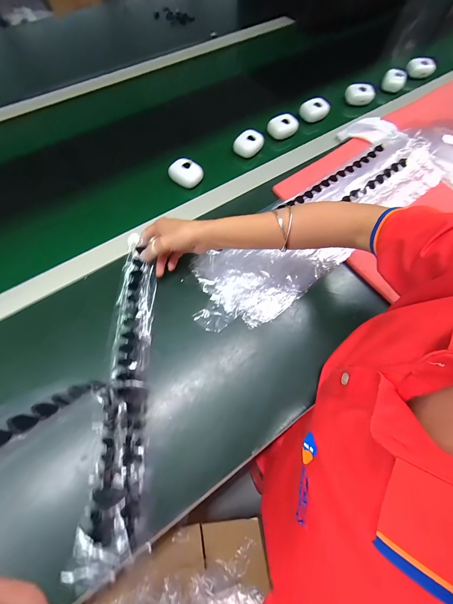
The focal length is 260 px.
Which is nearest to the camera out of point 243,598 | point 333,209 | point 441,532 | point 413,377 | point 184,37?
point 441,532

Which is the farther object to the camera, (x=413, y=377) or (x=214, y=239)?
(x=214, y=239)

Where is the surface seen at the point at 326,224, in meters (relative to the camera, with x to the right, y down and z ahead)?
(0.127, -0.099, 0.329)

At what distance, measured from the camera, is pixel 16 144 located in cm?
56.3

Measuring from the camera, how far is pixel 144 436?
32.3cm

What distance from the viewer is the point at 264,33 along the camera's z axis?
0.724m

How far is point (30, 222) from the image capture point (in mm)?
719

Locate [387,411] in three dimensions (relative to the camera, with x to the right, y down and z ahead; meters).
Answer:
(0.118, 0.080, 0.189)

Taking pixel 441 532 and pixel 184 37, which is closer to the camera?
pixel 441 532

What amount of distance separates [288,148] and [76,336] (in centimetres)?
58.3

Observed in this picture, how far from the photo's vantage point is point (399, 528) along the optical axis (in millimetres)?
141

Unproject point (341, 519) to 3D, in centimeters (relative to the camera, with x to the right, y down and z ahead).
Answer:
(8.1, 15.4, 18.3)

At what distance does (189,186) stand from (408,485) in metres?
0.496

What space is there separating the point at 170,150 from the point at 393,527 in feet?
2.509

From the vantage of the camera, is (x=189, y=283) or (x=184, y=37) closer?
(x=189, y=283)

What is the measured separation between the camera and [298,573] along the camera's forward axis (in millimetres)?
198

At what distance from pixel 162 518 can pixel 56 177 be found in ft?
2.449

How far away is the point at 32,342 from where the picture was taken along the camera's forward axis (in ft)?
1.431

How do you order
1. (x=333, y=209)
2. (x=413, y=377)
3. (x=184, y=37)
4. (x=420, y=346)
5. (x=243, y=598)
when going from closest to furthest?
(x=413, y=377) < (x=420, y=346) < (x=333, y=209) < (x=243, y=598) < (x=184, y=37)

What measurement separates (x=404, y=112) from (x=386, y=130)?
0.549ft

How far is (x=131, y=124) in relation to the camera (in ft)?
2.085

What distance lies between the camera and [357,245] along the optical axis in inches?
13.35

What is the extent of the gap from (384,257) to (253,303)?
182 millimetres
